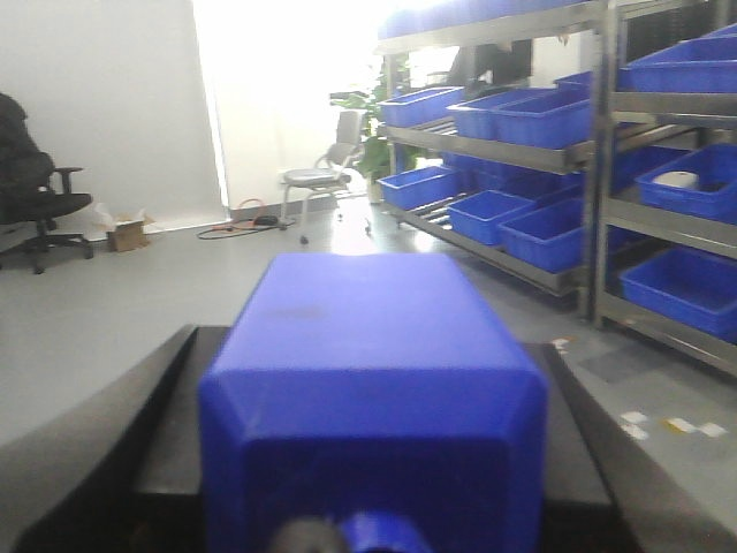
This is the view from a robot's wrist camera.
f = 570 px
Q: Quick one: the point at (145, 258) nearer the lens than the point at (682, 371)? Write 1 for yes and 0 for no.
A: 0
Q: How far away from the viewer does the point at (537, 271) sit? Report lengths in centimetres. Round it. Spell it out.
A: Two hundred forty-eight centimetres.
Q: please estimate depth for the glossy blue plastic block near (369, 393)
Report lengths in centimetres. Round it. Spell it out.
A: Seven centimetres.
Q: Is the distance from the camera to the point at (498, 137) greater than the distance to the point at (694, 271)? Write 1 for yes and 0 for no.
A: 1
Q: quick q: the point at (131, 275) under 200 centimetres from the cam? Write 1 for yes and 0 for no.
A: 0
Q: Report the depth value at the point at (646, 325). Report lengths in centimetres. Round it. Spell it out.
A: Two hundred eleven centimetres.
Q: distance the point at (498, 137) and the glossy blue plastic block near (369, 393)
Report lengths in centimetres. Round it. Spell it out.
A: Two hundred sixty-six centimetres.
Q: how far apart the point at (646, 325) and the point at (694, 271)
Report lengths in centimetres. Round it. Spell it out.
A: Thirty centimetres.
